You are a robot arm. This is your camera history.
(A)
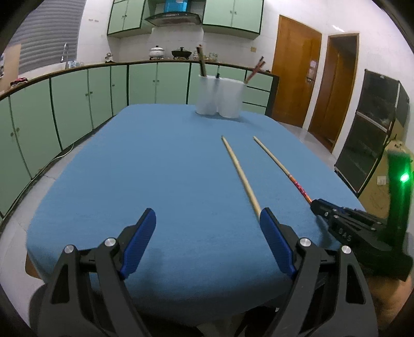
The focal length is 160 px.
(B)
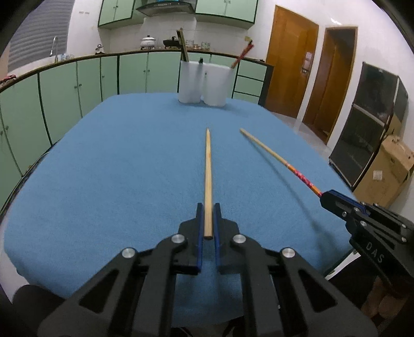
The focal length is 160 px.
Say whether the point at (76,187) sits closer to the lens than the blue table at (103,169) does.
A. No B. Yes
B
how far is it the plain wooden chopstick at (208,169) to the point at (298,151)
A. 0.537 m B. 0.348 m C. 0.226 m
C
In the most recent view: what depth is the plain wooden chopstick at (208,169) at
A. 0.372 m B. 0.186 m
B
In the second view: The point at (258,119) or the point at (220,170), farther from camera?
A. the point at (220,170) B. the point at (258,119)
B
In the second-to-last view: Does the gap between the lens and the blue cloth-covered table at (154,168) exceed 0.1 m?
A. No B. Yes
B
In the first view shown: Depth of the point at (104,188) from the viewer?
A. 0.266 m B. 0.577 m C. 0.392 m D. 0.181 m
D
